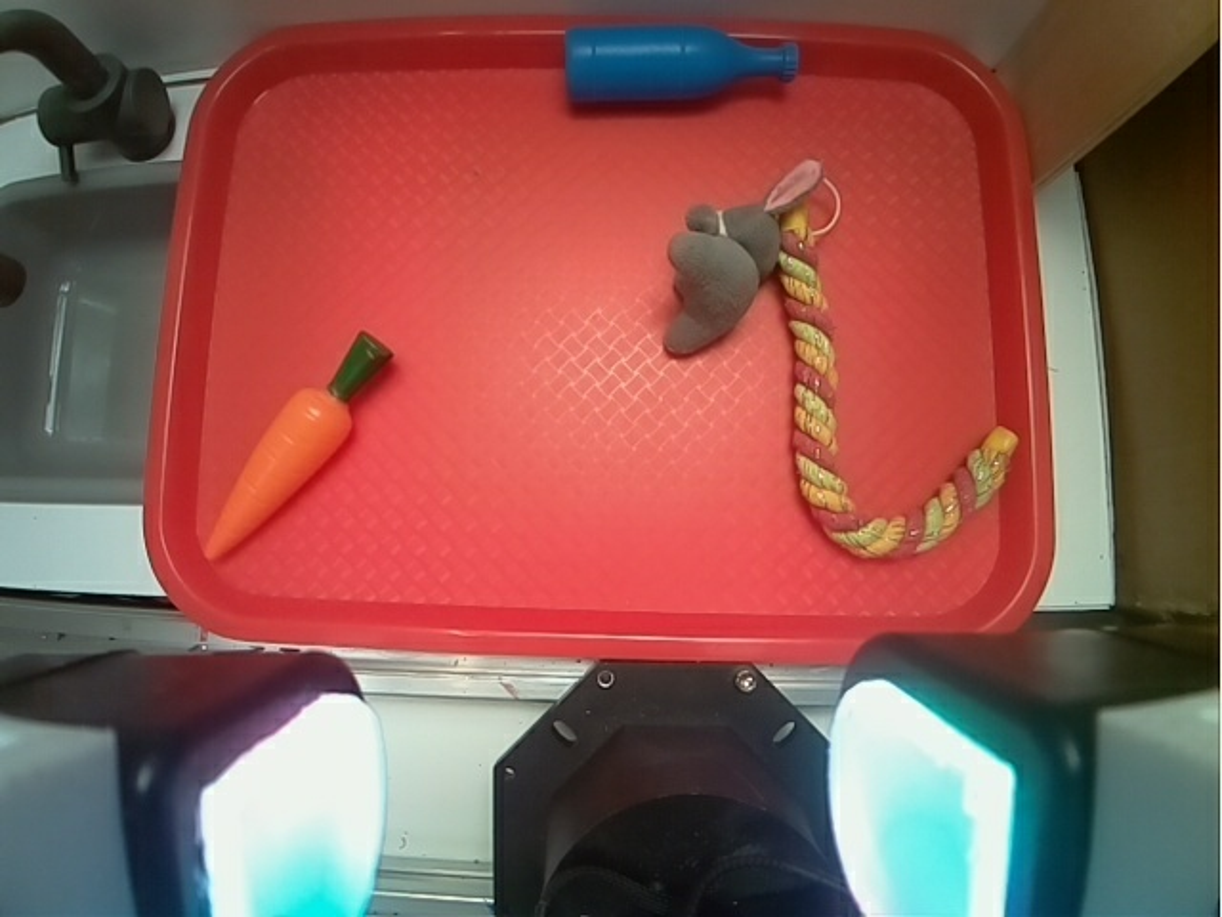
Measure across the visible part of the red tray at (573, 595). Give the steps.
True size ≈ 29.6 cm
Edges: (596, 656), (608, 113)
Size in the image = √((608 − 596)² + (656 − 113)²) = 543 px
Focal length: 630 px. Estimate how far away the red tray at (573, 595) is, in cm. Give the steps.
Depth = focal length × true size ÷ size in the image = 630 × 29.6 ÷ 543 = 34.3 cm
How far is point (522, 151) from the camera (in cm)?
34.9
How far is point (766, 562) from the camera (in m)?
0.33
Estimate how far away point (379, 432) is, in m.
0.33
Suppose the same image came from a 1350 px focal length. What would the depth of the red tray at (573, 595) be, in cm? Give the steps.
Depth = focal length × true size ÷ size in the image = 1350 × 29.6 ÷ 543 = 73.6 cm
